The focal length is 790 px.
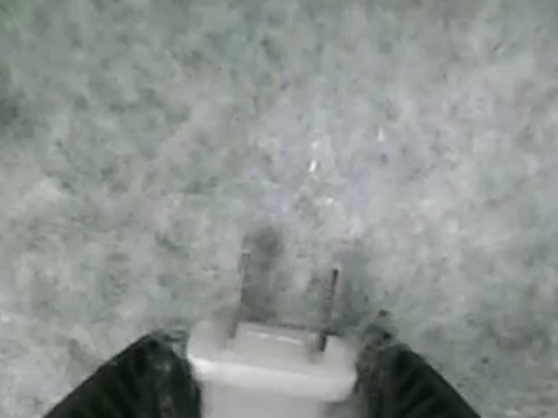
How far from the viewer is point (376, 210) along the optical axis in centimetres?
12.4

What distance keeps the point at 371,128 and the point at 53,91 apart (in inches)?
1.85

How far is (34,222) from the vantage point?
123 millimetres

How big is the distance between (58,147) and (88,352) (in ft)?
0.12

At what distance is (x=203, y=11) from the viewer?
0.11 m

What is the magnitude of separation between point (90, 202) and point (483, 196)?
6.1cm

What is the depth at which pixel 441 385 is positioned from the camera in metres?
0.12

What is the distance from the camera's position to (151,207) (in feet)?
0.40

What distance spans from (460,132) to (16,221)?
2.73 inches

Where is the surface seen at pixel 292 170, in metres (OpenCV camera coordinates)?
(0.002, -0.006, 0.121)

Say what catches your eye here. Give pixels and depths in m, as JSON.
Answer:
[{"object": "white two-prong plug", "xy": [258, 410], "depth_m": 0.117}]

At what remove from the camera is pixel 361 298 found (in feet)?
0.42

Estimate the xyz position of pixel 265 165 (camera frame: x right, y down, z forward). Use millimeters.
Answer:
(-2, -7, 121)

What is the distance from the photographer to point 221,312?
0.13 m

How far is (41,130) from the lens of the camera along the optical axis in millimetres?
117
